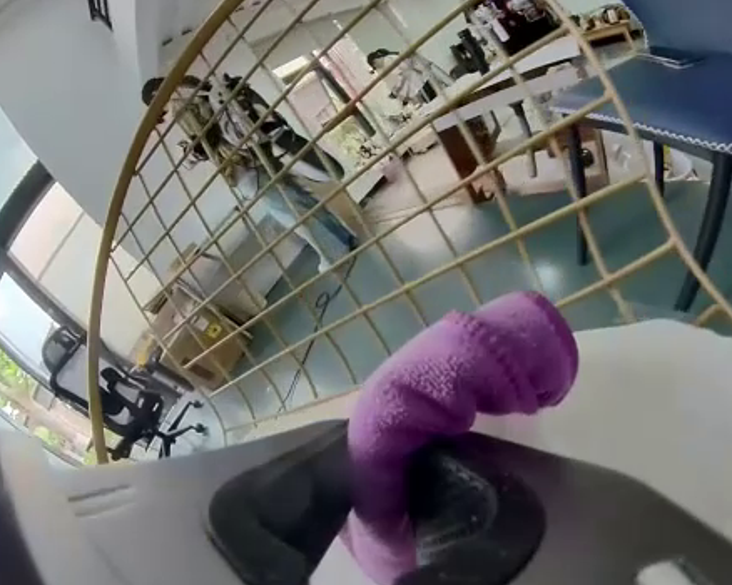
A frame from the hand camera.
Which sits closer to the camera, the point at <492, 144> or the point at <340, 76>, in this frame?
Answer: point at <492, 144>
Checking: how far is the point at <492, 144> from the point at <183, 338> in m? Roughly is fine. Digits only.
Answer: 2.2
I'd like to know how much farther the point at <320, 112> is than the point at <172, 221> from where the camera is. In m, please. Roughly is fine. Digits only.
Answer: 1.0
